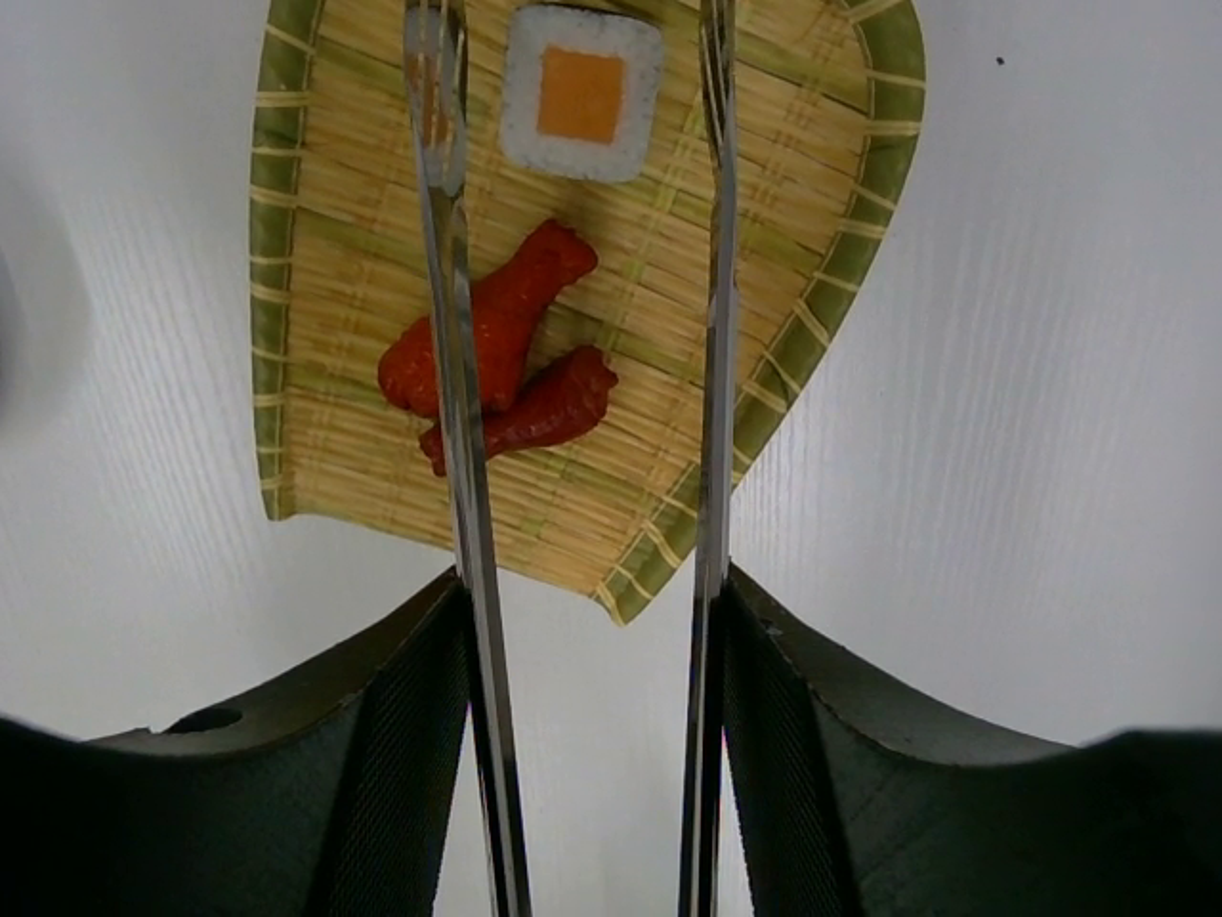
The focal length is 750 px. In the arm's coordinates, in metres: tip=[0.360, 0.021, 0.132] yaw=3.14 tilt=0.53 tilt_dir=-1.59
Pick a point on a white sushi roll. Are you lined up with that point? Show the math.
White sushi roll: pixel (583, 67)
Going straight down, the gripper lands at: (593, 426)
Offset right in the picture ≈ -0.003 m
Offset up in the picture ≈ 0.100 m
Picture right, in the arm's axes = (cos(yaw), sin(yaw)) = (cos(3.14), sin(3.14)) = (-1.000, 0.002)
Picture up, in the arm's axes = (-sin(yaw), cos(yaw)) = (-0.002, -1.000)
Move = offset right · picture right + offset up · picture up = -0.003 · (-1.000, 0.002) + 0.100 · (-0.002, -1.000) = (0.003, -0.100) m
Target = tip + move = (0.360, 0.021) + (0.003, -0.100) = (0.363, -0.079) m
Distance to move = √(0.003² + (-0.100)²) = 0.100 m
Lined up (within 0.02 m)? 0.100 ≥ 0.02, so no
